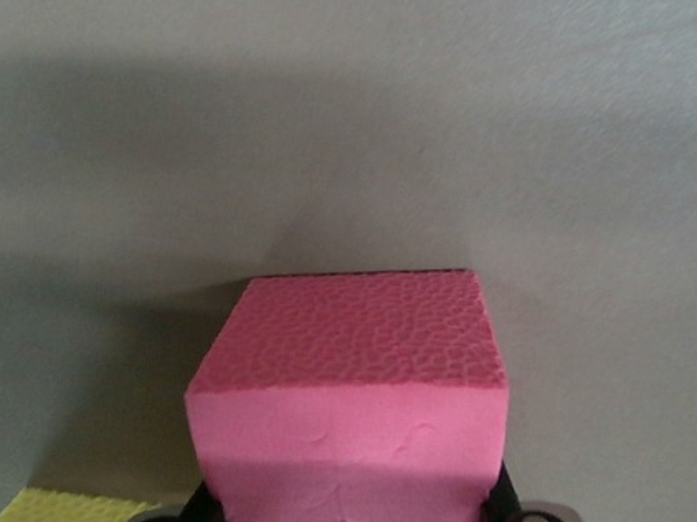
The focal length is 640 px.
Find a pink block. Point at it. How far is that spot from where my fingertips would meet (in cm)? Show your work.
Where the fingertips would meet: at (361, 466), depth ~ 16.4 cm
Pink block: at (346, 397), depth ~ 11.8 cm
Ahead = object depth - fingertip depth = 11.8 - 16.4 = -4.6 cm
Right of the fingertips ~ 0.0 cm
Down from the fingertips ~ -3.0 cm
Total distance = sqrt(ahead**2 + right**2 + down**2) = sqrt((-4.6)**2 + 0.0**2 + (-3.0)**2) = 5.5 cm
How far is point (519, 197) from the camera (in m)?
0.17
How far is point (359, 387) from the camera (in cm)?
11.7
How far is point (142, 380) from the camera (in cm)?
17.9
